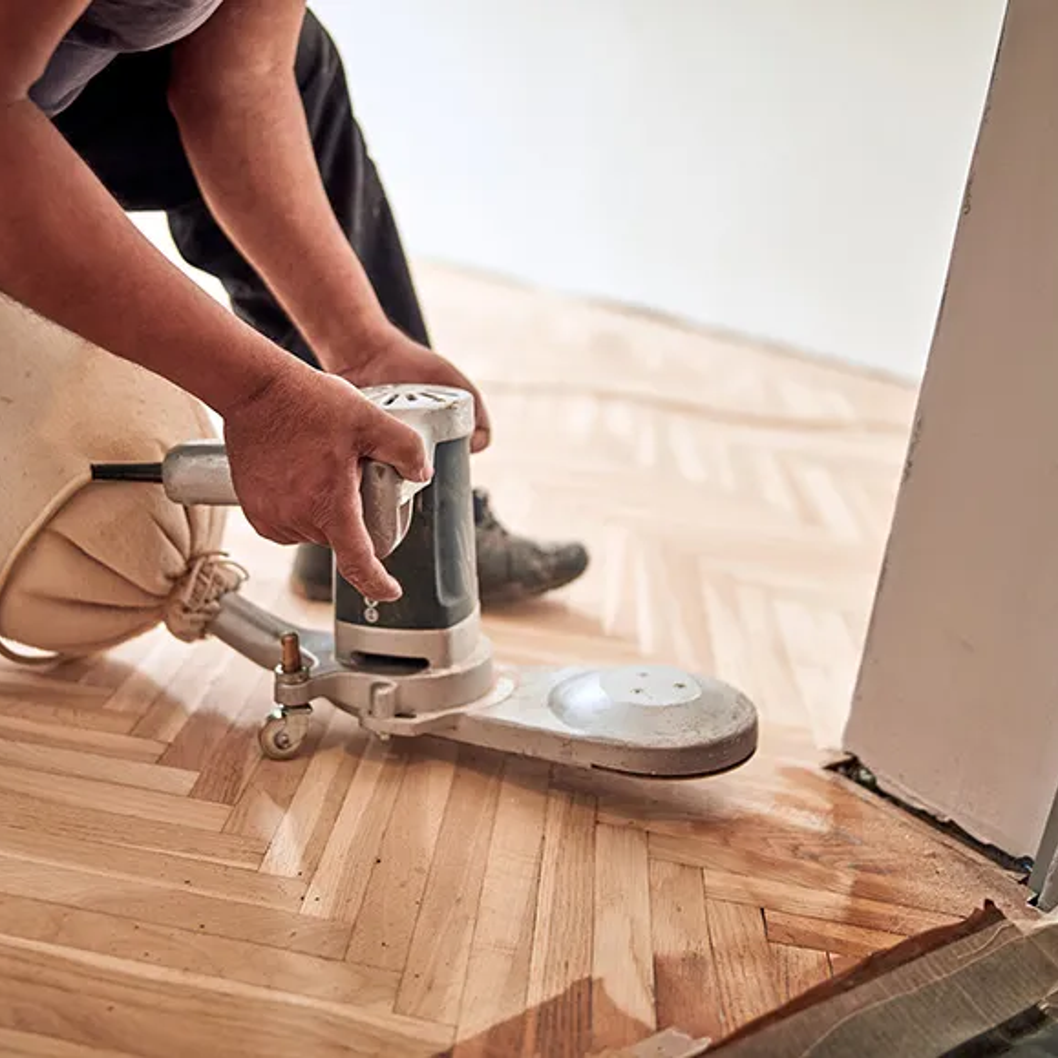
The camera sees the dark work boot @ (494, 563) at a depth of 140 cm.
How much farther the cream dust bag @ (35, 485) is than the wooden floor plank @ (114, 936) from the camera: 16 cm.
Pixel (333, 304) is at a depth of 118 cm.
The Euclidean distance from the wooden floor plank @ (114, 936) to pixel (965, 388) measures 56 cm.
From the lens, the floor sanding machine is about 112 cm away.
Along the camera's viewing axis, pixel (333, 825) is 109 cm out.
